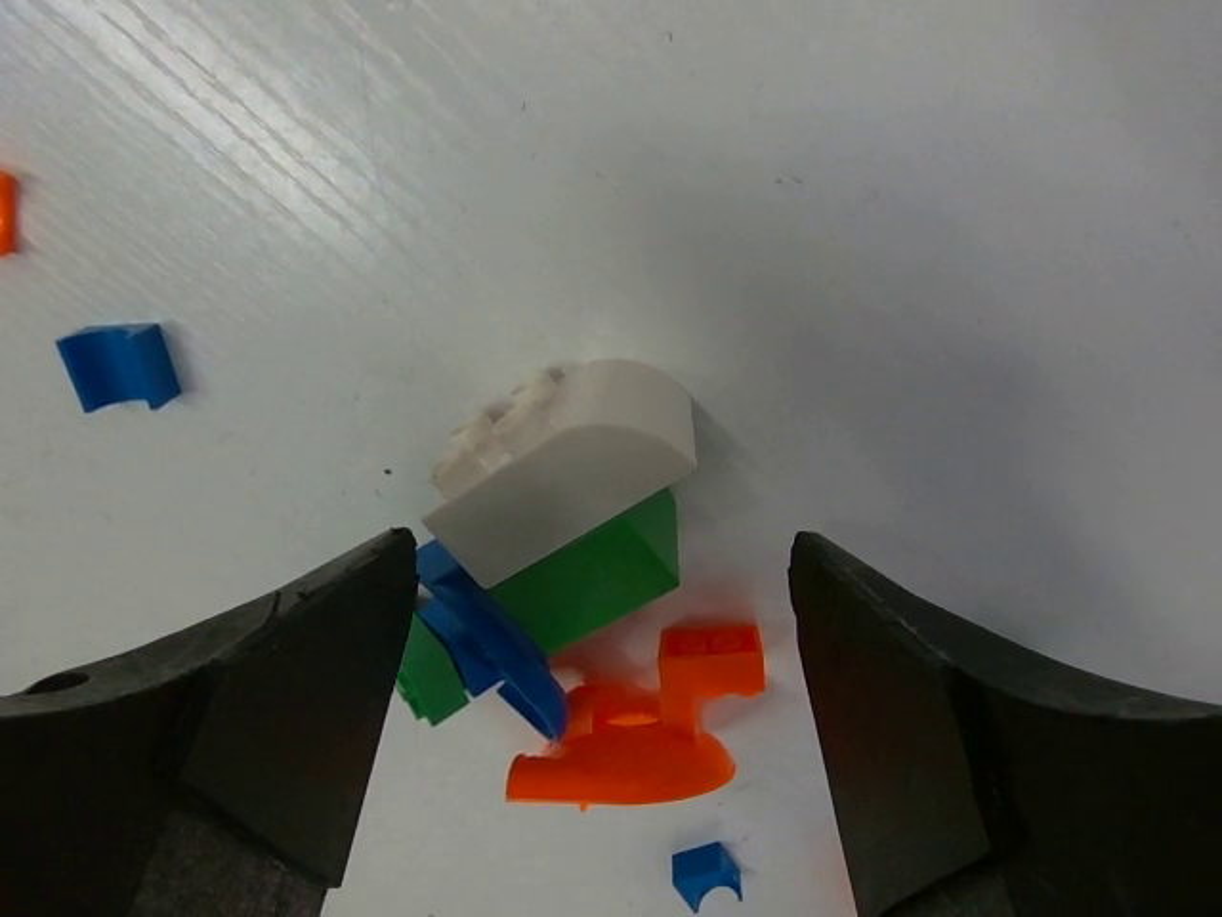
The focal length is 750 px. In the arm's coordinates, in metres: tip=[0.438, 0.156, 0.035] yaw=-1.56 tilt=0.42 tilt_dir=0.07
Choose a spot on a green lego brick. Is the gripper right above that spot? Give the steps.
Green lego brick: at (430, 686)
Going straight down, the gripper lands at: (599, 547)
Gap right in the image ≈ -0.036 m
Gap up in the image ≈ -0.033 m
Image right, in the arm's axes = (cos(yaw), sin(yaw)) = (cos(-1.56), sin(-1.56)) = (0.011, -1.000)
Image up, in the arm's axes = (-sin(yaw), cos(yaw)) = (1.000, 0.011)
Move = gap right × image right + gap up × image up = -0.036 × (0.011, -1.000) + (-0.033) × (1.000, 0.011) = (-0.033, 0.036) m
Goal = tip + move = (0.438, 0.156) + (-0.033, 0.036) = (0.405, 0.192) m
Length of the move = √((-0.033)² + 0.036²) = 0.049 m
Lined up (within 0.02 m)? 0.049 ≥ 0.02, so no
